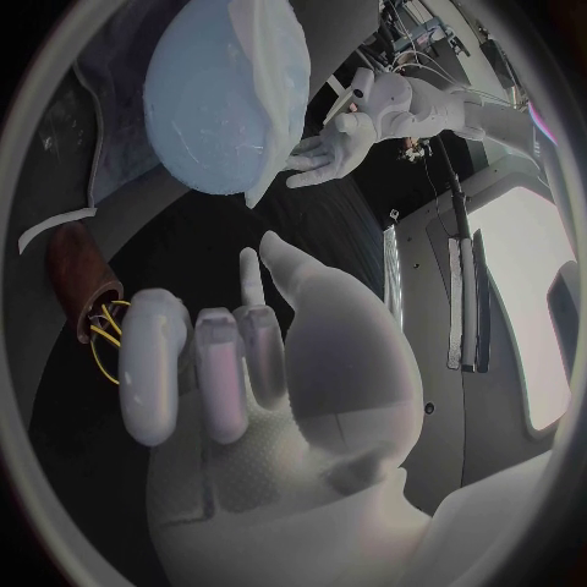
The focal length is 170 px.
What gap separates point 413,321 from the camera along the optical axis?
1.451 metres

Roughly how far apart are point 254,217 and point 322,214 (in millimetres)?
704

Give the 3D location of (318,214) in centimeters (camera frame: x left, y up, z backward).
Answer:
(-24.8, 51.8, -128.3)

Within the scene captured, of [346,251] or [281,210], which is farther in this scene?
[346,251]

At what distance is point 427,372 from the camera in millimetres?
1069

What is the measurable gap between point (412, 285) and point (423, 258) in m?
0.388

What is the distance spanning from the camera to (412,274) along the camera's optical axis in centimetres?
176.9

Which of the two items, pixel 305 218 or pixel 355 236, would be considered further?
pixel 355 236

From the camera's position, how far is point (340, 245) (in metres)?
1.422

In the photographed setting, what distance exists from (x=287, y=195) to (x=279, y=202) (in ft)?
0.407

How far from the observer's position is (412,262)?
1860 mm

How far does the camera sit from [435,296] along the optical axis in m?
1.352

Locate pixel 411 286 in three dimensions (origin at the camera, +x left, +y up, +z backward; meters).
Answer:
(-1.518, 0.061, -1.695)

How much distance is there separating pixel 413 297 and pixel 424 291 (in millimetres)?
145

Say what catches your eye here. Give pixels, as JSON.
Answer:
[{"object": "scissors", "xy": [108, 335]}, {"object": "brown holder", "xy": [76, 285]}, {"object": "white strip", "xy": [53, 223]}]

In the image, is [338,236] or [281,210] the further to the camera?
[338,236]

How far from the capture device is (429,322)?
128.7 centimetres

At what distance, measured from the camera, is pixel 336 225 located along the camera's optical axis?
1457 millimetres
